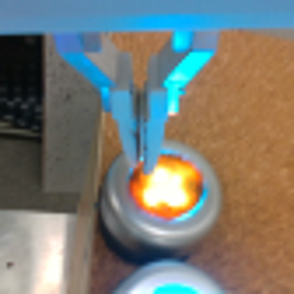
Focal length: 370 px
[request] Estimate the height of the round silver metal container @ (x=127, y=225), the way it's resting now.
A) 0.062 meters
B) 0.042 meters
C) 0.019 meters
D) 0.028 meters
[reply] B) 0.042 meters
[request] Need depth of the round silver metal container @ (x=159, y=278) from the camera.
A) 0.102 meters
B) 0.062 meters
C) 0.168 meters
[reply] C) 0.168 meters
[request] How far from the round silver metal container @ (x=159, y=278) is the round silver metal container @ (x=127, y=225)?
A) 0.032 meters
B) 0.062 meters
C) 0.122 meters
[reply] A) 0.032 meters
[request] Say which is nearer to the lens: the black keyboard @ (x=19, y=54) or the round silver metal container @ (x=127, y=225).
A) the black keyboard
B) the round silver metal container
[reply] B) the round silver metal container
